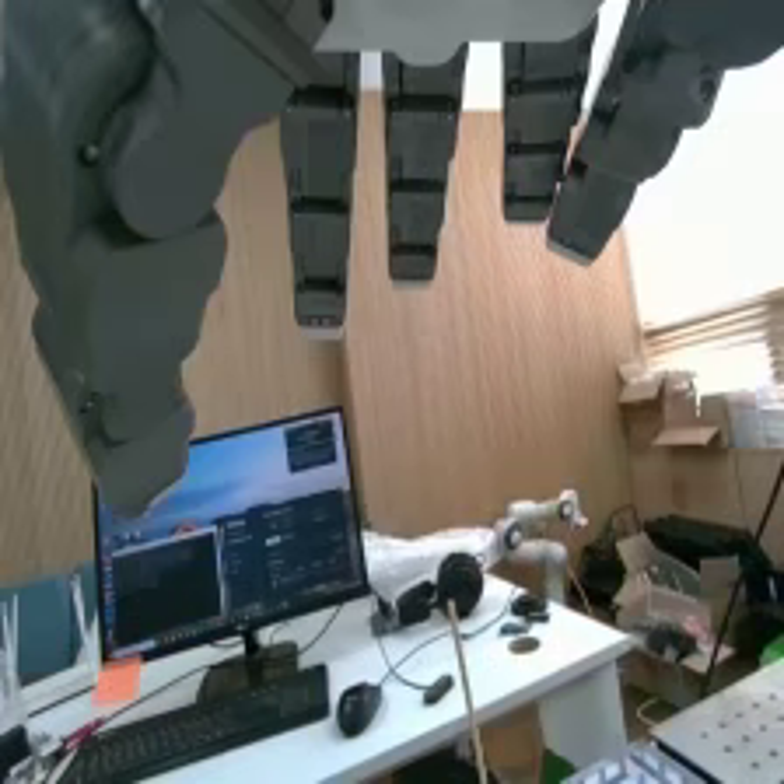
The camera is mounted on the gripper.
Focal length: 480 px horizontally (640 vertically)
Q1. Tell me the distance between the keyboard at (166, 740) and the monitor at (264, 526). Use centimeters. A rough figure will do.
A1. Roughly 34cm.

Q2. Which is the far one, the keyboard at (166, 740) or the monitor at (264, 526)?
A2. The monitor.

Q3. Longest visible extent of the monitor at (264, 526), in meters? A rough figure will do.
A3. Roughly 0.53m.

